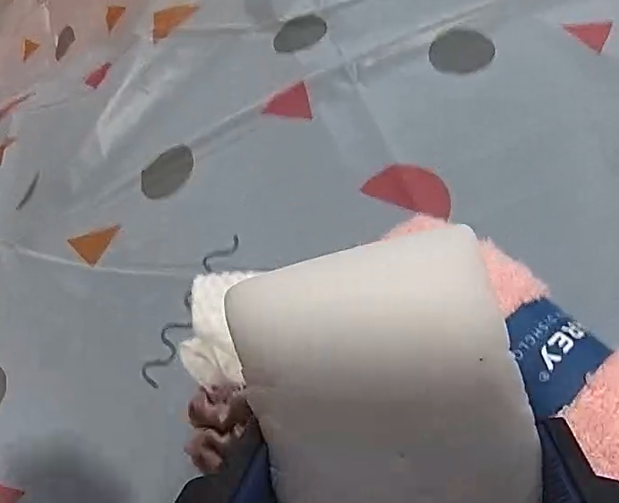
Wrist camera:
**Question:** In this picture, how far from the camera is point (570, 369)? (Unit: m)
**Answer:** about 0.121m

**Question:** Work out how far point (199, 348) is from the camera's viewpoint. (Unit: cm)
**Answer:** about 16.4cm

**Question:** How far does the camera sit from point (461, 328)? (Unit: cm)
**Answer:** about 10.6cm

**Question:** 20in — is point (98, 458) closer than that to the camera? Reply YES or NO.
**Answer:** YES

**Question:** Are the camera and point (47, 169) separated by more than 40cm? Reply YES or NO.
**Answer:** NO

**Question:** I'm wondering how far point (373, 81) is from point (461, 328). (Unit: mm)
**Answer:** about 174mm

